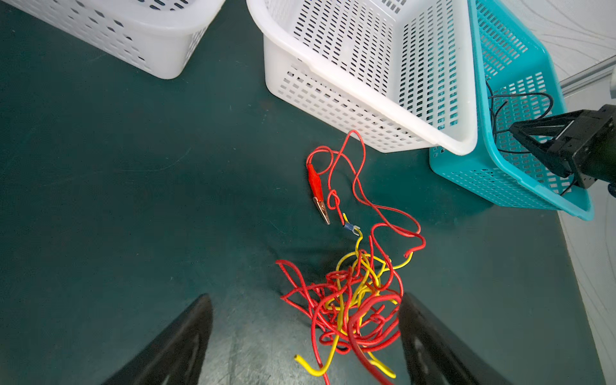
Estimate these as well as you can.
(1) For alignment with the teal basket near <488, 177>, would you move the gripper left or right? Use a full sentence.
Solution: For alignment with the teal basket, the direction of travel is right.
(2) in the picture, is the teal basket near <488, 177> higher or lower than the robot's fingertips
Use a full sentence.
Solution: The teal basket near <488, 177> is higher in the picture.
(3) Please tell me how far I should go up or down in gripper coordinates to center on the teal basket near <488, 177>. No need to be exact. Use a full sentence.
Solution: For the arm to point straight at the teal basket near <488, 177>, its up/down shift in the gripper's own frame is 4 centimeters down.
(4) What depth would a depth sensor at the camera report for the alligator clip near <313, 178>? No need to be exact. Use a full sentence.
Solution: The distance between the lens and the alligator clip near <313, 178> is 25 centimeters.
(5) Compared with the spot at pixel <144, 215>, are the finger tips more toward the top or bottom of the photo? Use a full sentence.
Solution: The finger tips are closer to the bottom edge than the spot at pixel <144, 215>.
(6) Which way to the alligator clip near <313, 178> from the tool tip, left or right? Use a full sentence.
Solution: The alligator clip near <313, 178> lies to the gripper's right.
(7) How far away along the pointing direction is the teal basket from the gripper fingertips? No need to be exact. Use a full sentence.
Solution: The axial distance from the jaws to the teal basket is 21 centimeters.
